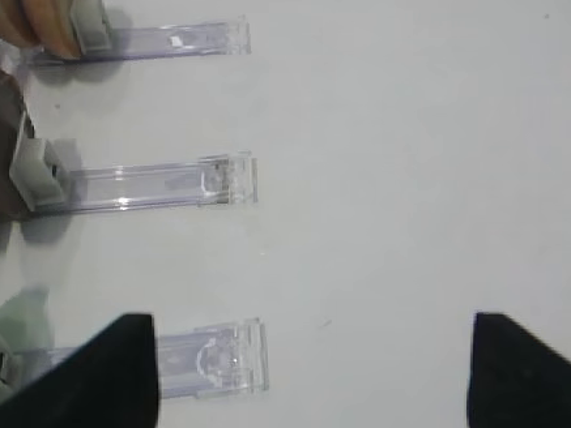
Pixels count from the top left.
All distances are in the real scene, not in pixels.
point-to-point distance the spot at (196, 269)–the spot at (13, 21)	212 mm
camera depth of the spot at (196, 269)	378 mm
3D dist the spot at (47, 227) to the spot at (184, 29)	204 mm
